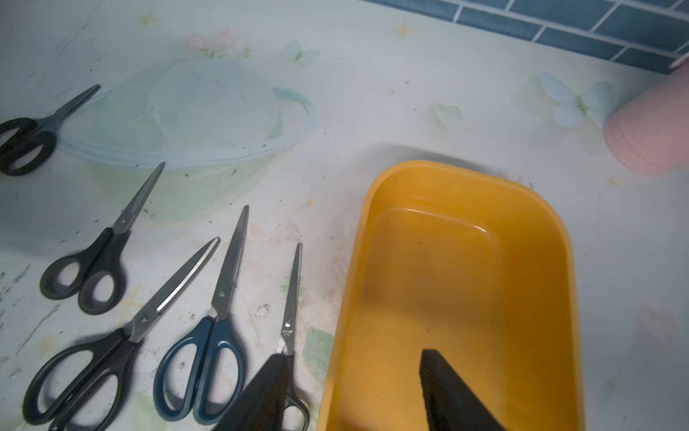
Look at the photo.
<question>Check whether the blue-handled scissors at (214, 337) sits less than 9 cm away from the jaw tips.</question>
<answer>No</answer>
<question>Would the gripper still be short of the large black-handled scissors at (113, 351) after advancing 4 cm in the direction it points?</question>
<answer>Yes</answer>
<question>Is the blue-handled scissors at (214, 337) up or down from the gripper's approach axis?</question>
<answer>Down</answer>
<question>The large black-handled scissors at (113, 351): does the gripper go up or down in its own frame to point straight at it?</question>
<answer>Down</answer>
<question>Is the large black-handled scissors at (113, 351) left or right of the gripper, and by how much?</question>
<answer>19.2 cm left</answer>
